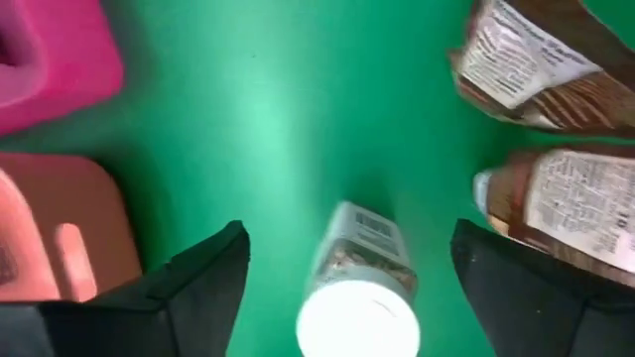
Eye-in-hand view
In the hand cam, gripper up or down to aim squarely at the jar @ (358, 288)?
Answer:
down
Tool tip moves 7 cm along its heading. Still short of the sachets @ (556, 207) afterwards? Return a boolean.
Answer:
false
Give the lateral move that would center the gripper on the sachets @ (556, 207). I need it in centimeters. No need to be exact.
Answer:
10 to the right
